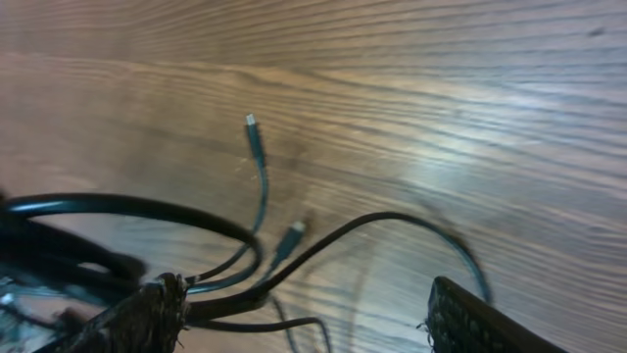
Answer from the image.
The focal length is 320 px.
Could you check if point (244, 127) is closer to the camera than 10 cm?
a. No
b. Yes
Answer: a
